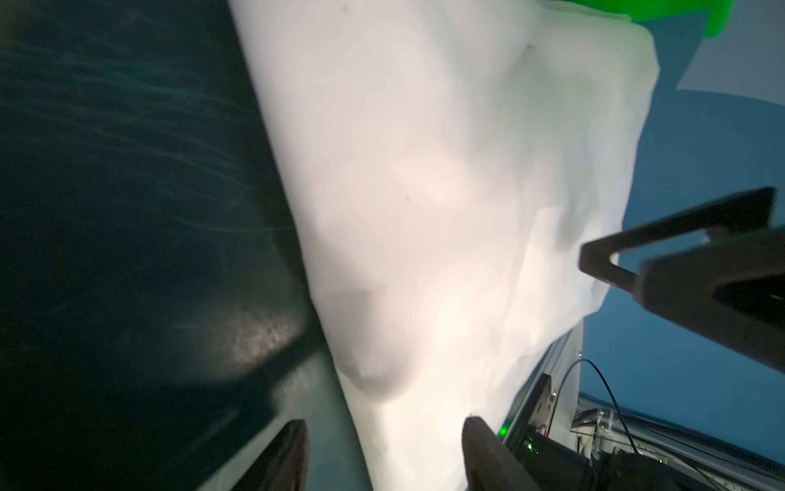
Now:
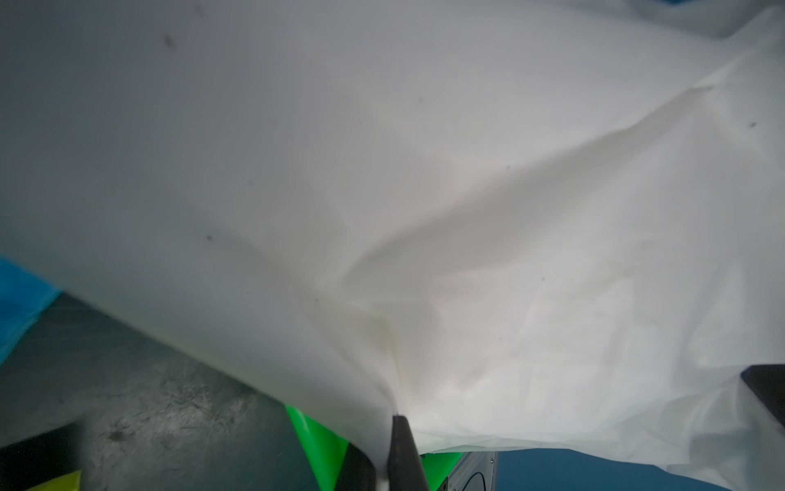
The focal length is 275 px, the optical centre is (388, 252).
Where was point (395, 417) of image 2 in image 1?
moved
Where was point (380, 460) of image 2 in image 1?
moved
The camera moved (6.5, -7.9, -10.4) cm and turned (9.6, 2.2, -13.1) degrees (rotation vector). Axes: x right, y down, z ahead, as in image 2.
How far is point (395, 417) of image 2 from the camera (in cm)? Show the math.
In image 1: it moved, so can't triangulate
Depth by eye ~ 6.9 cm
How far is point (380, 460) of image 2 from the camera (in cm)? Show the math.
In image 1: it moved, so can't triangulate
Depth by eye ~ 6.7 cm
